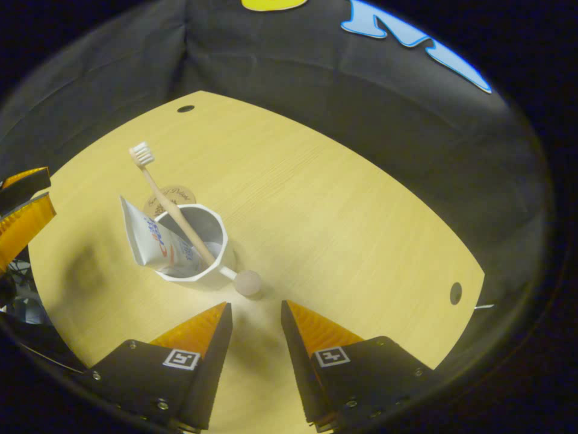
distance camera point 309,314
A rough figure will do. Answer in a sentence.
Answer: The camera is 12 cm from point 309,314.
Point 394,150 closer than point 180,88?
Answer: yes
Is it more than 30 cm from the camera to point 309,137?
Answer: yes
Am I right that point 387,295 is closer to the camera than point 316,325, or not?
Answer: no
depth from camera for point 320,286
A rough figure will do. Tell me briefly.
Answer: Maybe 25 cm.
